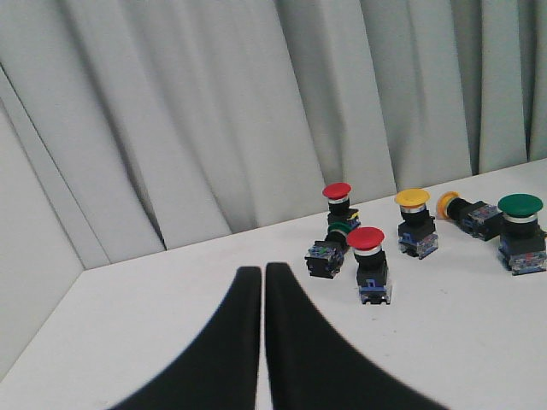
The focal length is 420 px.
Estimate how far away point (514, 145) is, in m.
0.656
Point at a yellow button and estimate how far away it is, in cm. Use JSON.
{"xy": [414, 196], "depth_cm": 48.7}
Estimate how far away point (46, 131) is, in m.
0.614
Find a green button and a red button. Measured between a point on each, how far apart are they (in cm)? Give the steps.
Green button: at (521, 205), depth ≈ 41.3 cm
Red button: at (365, 238), depth ≈ 43.3 cm
Difference across the image ≈ 15.2 cm
Depth difference = 43.3 - 41.3 = 2.0 cm
Distance = √(difference across the image² + depth difference²) = √(15.2² + 2.0²) = 15.3 cm
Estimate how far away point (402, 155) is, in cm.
66.3
